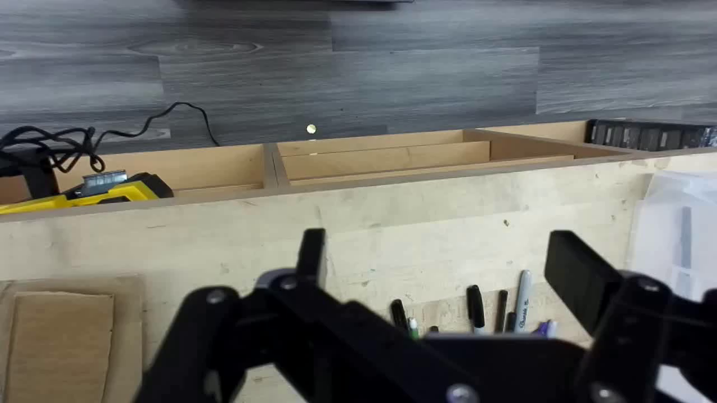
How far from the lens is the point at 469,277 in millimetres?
460

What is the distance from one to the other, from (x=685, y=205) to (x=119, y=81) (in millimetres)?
1309

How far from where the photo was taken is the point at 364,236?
16.52 inches

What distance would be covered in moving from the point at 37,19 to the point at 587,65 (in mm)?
1721

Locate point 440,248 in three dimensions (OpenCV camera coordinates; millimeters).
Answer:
(85, 49, 443)

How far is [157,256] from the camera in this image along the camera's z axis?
37.7 cm

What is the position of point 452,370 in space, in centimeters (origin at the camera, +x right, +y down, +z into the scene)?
(1.7, 3.1, 7.5)

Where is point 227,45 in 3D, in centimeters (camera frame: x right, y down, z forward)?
(-39.0, -45.9, 120.0)

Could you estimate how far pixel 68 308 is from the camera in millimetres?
352

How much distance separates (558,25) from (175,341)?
1648 mm

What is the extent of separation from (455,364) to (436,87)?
138.3 cm

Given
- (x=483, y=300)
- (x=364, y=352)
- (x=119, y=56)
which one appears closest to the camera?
(x=364, y=352)

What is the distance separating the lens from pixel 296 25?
122.9 cm

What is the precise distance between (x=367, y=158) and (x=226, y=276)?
32.03 inches

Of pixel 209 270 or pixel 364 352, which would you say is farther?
pixel 209 270

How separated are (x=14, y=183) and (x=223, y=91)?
0.720m

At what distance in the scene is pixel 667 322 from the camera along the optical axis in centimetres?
9.3

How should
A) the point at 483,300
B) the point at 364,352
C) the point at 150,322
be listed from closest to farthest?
the point at 364,352 → the point at 150,322 → the point at 483,300

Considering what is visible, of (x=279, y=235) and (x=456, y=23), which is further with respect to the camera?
(x=456, y=23)

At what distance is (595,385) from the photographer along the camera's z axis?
72 millimetres

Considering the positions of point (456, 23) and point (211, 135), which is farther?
point (456, 23)

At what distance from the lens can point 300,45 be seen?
1.245 m

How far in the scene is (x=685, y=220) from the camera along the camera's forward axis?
1.674 feet
